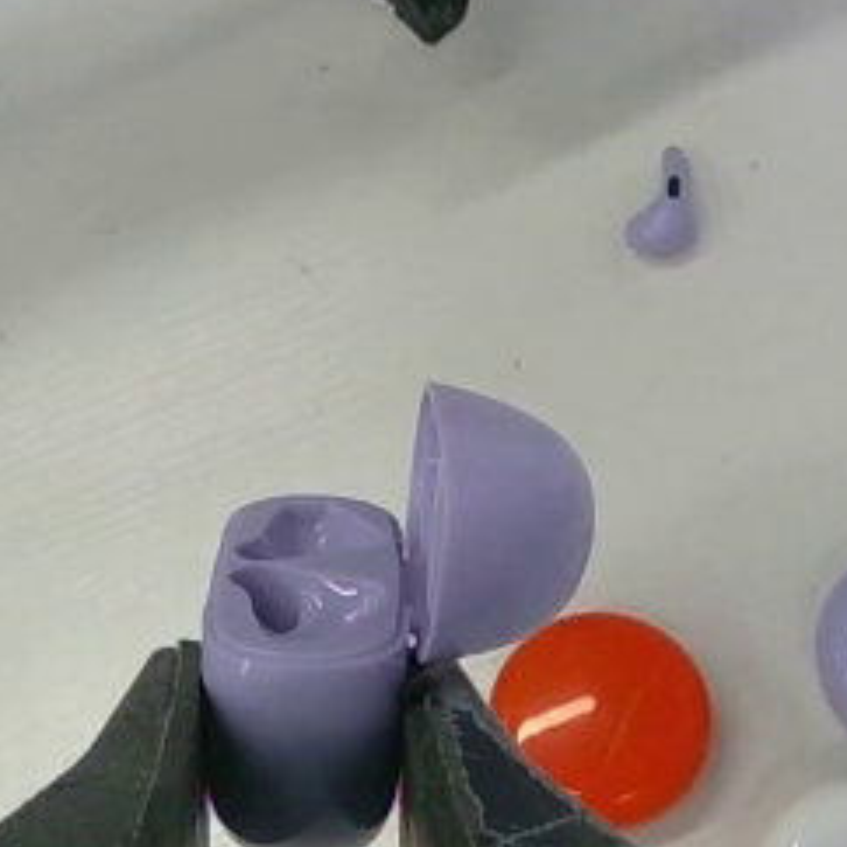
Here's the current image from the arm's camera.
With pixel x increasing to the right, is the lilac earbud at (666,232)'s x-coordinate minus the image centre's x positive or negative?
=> positive
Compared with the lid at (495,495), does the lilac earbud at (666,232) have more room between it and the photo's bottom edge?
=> yes
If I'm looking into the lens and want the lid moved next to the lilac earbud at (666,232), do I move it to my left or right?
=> left
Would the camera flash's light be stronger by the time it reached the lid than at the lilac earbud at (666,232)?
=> yes
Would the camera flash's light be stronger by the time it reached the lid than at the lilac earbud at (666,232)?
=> yes
